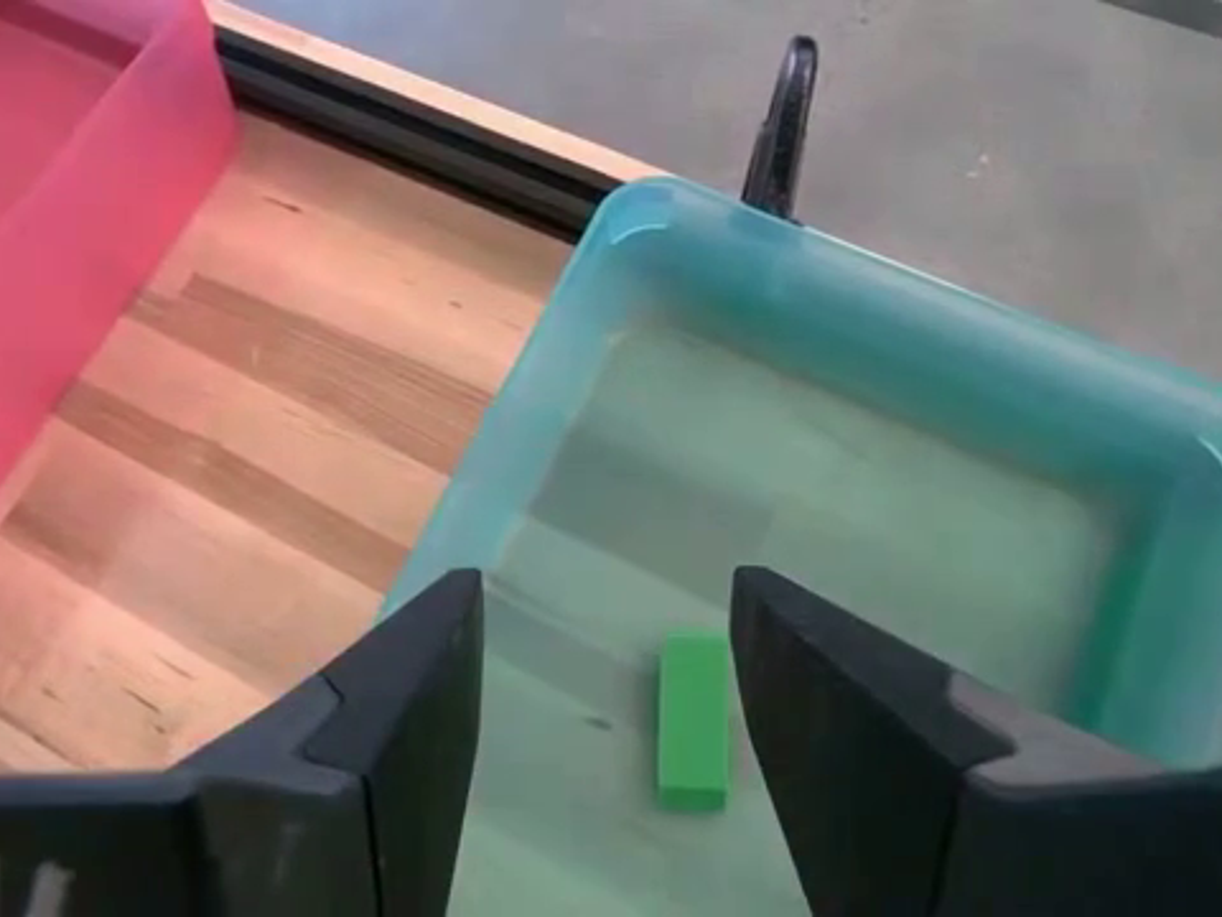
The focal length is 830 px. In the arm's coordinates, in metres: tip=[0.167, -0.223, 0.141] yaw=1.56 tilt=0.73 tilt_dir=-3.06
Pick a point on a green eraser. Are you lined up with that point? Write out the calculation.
Green eraser: at (691, 722)
Going straight down, the gripper lands at: (616, 705)
Error right in the picture ≈ 0.021 m
Error up in the picture ≈ -0.006 m
Picture right, in the arm's axes = (cos(yaw), sin(yaw)) = (cos(1.56), sin(1.56)) = (0.011, 1.000)
Picture up, in the arm's axes = (-sin(yaw), cos(yaw)) = (-1.000, 0.011)
Move = error right × picture right + error up × picture up = 0.021 × (0.011, 1.000) + (-0.006) × (-1.000, 0.011) = (0.006, 0.021) m
New position = tip + move = (0.167, -0.223) + (0.006, 0.021) = (0.173, -0.202) m
Distance to move = √(0.006² + 0.021²) = 0.022 m
Lined up (within 0.02 m)? 0.022 ≥ 0.02, so no
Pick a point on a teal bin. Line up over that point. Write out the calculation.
Teal bin: at (1136, 459)
Going straight down, the gripper lands at: (616, 705)
Error right in the picture ≈ 0.156 m
Error up in the picture ≈ 0.068 m
Picture right, in the arm's axes = (cos(yaw), sin(yaw)) = (cos(1.56), sin(1.56)) = (0.011, 1.000)
Picture up, in the arm's axes = (-sin(yaw), cos(yaw)) = (-1.000, 0.011)
Move = error right × picture right + error up × picture up = 0.156 × (0.011, 1.000) + 0.068 × (-1.000, 0.011) = (-0.066, 0.157) m
New position = tip + move = (0.167, -0.223) + (-0.066, 0.157) = (0.101, -0.066) m
Distance to move = √((-0.066)² + 0.157²) = 0.170 m
Lined up already (within 0.02 m)? 0.170 ≥ 0.02, so no
